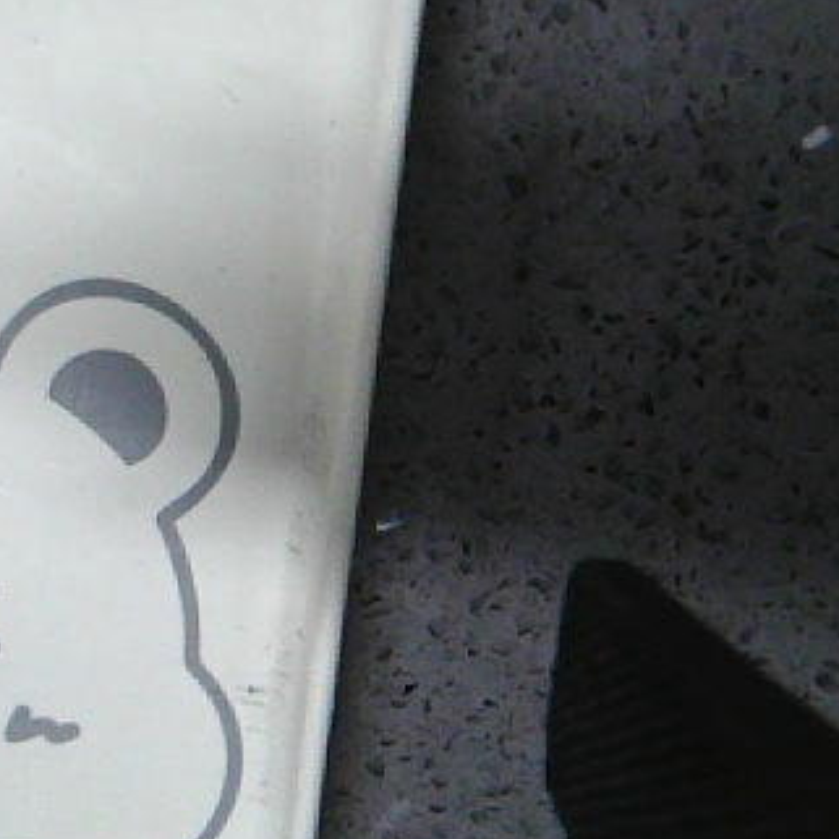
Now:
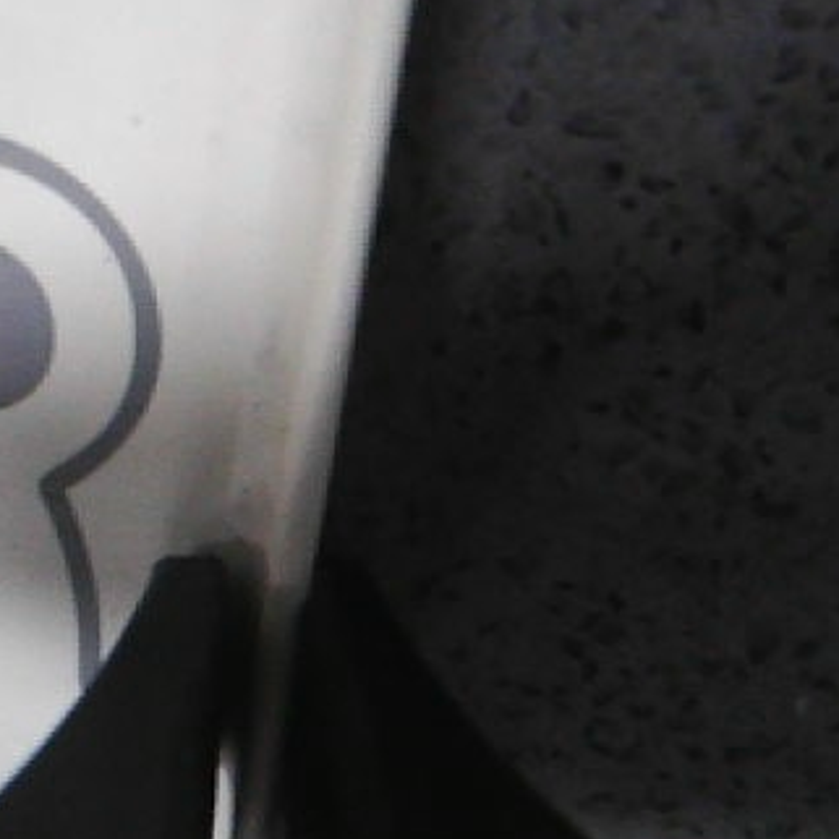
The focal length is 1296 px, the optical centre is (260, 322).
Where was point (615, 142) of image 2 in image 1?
[586, 292]
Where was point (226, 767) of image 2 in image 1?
on the gripper
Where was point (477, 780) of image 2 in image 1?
on the gripper
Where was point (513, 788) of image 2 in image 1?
on the gripper
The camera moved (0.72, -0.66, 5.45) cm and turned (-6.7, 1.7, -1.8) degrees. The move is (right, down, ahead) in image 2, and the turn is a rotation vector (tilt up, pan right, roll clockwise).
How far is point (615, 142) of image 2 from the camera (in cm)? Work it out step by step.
Match in image 1: (586, 292)
Lens distortion: small
Without the rotation = (586, 292) rotated by (6.7, -1.7, 1.8) degrees = (551, 150)
Shift in x = 551 - 615 = -64 px
Pixels from centre = 551 - 260 = 291 px
Depth = (focal length · move right - pixels from centre · move ahead) / shift = (1296 · 0.72 - 291 · 5.45) / (-64) = (933.12 - 1585.95) / (-64) = -652.83 / (-64) = 10.2 cm
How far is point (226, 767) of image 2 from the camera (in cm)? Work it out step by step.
Match in image 1: it moves with the camera, so can't triangulate
Estimated depth ≈ 8.1 cm
